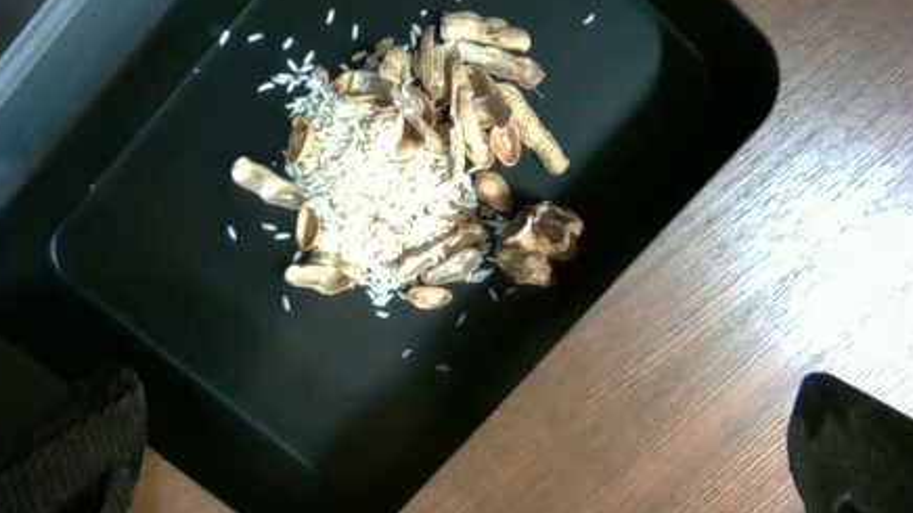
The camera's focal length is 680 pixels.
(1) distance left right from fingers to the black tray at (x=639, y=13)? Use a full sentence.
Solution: The side-to-side move that centers the gripper on the black tray at (x=639, y=13) is 0.07 m to the right.
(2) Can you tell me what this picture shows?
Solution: It shows a black tray on a wood-grain surface, holding a pile of white rice-like grains mixed with peanut shells and other brown shell-like pieces.
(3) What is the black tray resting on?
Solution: A brown wood-grain surface
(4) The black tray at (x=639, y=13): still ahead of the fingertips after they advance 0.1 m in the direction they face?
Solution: Yes.
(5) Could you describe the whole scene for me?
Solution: A dark tray with raised edges sits at an angle on a brown wood-grain surface that has a bright patch of glare on the right. Inside it is a heap of pale grains and tan and brown shells, with some loose grains scattered around. Dark gripper parts poke in at the lower left and lower right corners.
